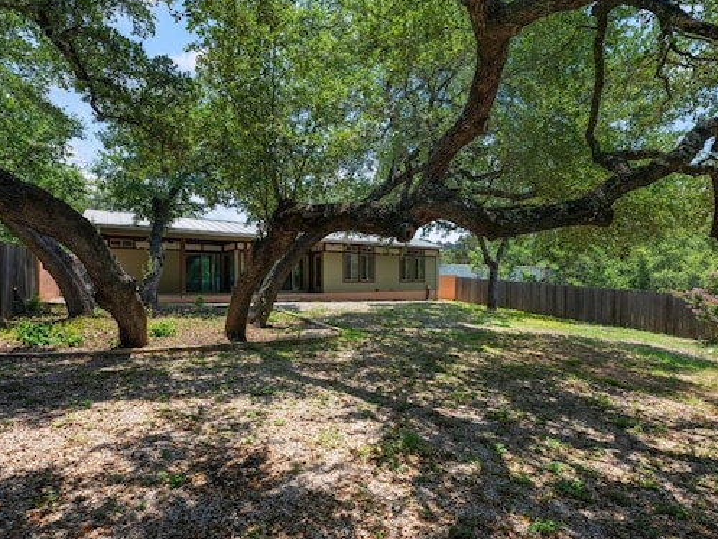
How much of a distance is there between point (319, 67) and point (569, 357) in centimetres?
706

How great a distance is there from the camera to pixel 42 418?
407cm

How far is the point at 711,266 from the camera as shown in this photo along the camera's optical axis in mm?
20066

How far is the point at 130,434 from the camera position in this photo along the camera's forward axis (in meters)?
3.75

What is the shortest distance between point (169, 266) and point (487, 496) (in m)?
17.5

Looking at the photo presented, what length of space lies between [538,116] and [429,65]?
8.05 feet

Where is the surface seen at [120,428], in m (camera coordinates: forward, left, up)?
(3.87, 2.00, -1.34)

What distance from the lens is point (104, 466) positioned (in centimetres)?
317

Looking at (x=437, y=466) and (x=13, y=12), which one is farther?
(x=13, y=12)

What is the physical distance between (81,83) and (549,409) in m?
8.36

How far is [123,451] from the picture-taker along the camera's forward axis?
134 inches

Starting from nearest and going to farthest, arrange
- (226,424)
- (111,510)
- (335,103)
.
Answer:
(111,510) < (226,424) < (335,103)

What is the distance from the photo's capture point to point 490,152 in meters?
10.1

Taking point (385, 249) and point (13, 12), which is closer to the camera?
point (13, 12)

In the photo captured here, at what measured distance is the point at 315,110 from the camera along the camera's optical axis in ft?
27.1

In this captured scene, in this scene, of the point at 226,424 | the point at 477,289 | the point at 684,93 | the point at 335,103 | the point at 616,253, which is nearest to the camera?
the point at 226,424

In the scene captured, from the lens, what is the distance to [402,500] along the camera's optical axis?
2.82 m

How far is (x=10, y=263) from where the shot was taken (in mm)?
10123

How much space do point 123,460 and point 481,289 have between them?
19256 millimetres

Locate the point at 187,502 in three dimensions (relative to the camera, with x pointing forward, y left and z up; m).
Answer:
(2.71, 1.02, -1.38)

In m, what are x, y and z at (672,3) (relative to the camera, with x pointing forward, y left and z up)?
(5.10, -3.71, 3.14)

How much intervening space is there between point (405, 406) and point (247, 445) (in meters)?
1.81
